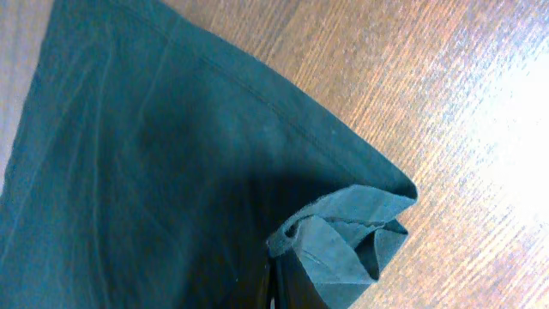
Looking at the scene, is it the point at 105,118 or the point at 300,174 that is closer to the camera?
the point at 300,174

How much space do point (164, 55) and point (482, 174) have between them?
0.261m

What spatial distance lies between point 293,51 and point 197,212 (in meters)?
0.163

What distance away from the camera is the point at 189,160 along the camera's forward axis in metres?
0.252

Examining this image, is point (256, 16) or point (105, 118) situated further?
point (105, 118)

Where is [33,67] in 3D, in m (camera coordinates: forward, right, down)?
(0.323, -0.280, -0.101)

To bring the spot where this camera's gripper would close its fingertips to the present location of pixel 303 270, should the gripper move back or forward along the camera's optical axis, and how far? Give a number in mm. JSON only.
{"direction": "back", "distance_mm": 24}

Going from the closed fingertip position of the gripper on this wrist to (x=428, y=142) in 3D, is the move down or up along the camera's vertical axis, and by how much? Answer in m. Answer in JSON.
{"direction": "up", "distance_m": 0.042}

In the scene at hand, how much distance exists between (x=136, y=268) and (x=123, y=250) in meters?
0.024

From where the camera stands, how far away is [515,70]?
6.27 inches

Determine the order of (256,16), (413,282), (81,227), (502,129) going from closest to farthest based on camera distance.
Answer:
(502,129) → (413,282) → (256,16) → (81,227)

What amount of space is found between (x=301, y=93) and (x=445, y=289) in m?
0.167

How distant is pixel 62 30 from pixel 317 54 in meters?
0.283

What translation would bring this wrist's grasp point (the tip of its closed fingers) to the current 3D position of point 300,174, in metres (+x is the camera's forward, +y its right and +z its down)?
(0.118, 0.022, -0.019)

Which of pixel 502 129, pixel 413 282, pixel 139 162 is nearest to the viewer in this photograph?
pixel 502 129

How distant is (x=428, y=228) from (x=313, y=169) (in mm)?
86

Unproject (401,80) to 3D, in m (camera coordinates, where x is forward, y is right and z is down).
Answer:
(0.181, 0.085, -0.048)

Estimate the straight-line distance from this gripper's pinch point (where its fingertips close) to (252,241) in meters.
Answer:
0.148

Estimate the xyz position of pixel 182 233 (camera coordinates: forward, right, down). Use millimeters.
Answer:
(265, -86, 77)

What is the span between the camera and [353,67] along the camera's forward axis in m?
0.192

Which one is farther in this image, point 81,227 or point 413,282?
point 81,227

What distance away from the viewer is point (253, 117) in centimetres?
22.2

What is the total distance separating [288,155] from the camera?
0.707 ft

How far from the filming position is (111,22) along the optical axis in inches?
10.61

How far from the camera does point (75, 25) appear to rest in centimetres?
28.8

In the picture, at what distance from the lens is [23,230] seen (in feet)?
1.198

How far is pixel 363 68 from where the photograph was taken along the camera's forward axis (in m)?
0.190
